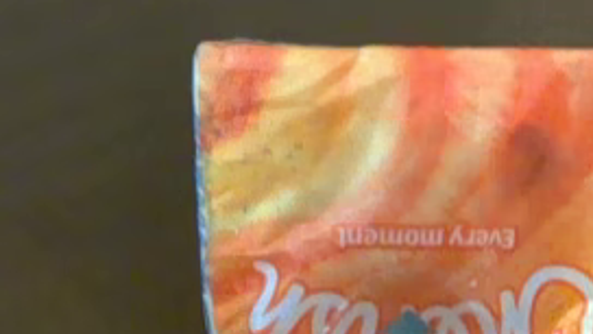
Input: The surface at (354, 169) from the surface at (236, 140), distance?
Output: 0.5 inches
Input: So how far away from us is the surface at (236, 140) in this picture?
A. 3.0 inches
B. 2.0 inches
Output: A
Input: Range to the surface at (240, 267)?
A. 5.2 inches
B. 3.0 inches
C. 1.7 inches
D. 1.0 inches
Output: B
